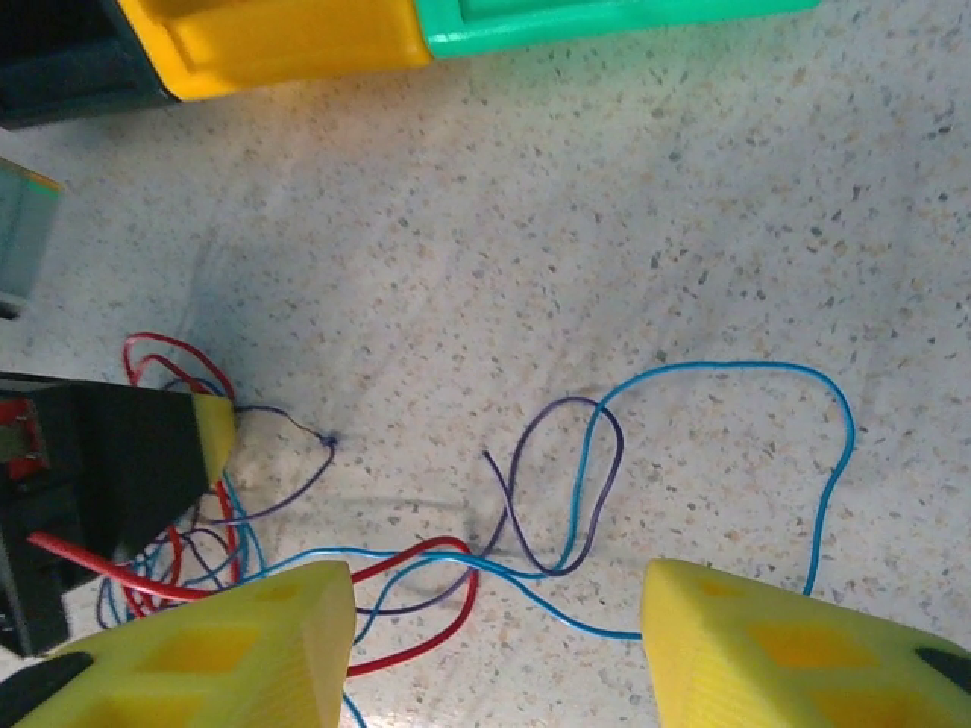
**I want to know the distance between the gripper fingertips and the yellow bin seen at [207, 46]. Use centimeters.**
23.8 centimeters.

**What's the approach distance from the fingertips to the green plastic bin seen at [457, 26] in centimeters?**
15.5 centimeters.

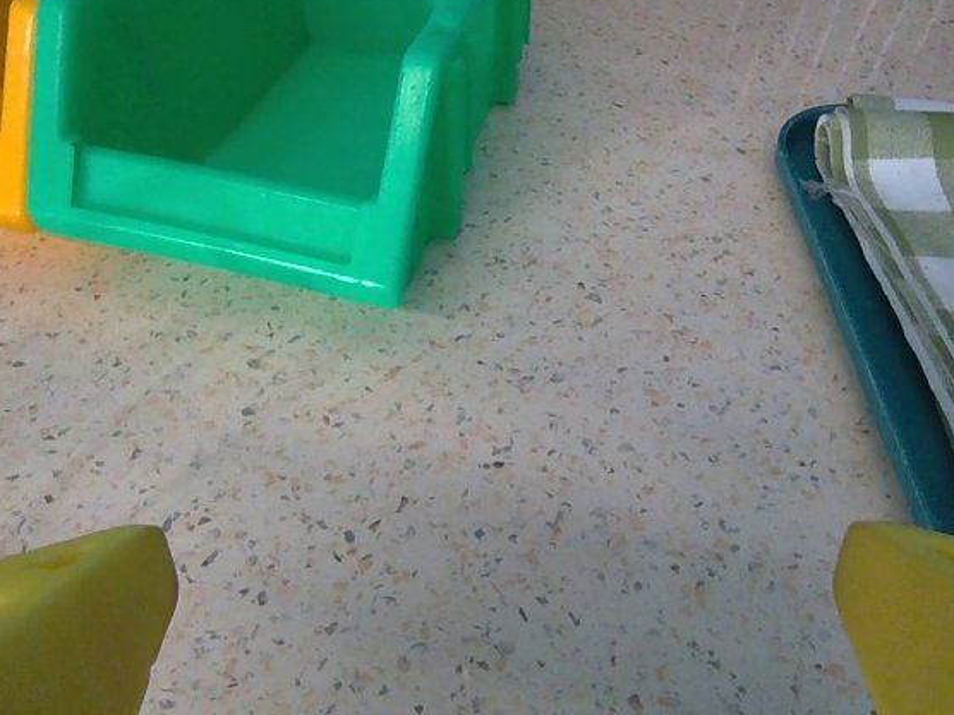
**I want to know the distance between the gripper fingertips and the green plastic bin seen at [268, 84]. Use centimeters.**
26.7 centimeters.

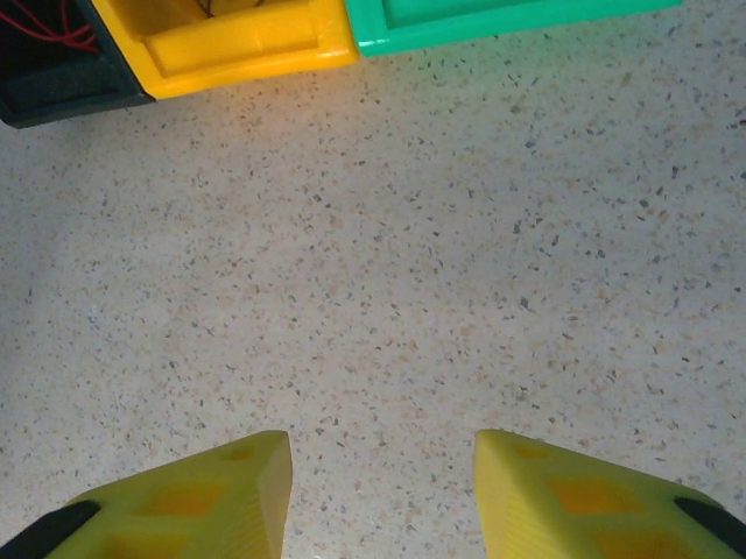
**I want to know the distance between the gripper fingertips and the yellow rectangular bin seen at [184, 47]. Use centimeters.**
21.2 centimeters.

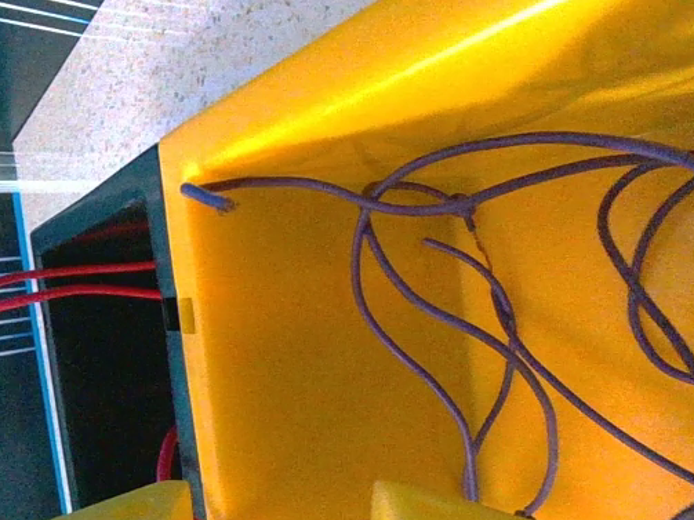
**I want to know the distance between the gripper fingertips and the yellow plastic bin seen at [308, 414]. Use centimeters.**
2.2 centimeters.

